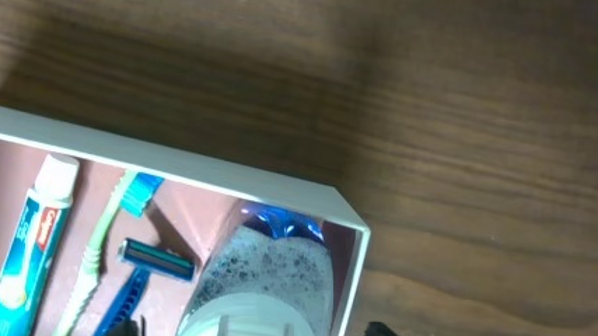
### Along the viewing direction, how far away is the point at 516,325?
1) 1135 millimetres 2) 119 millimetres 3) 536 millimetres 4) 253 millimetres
4

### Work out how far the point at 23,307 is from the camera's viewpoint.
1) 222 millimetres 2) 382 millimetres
1

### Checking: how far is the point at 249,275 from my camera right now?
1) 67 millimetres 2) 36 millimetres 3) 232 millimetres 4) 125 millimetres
4

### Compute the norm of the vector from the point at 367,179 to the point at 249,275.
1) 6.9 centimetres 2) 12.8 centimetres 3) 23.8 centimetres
2

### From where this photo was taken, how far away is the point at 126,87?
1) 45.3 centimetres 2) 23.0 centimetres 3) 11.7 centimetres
2

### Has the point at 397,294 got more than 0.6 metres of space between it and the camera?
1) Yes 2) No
2

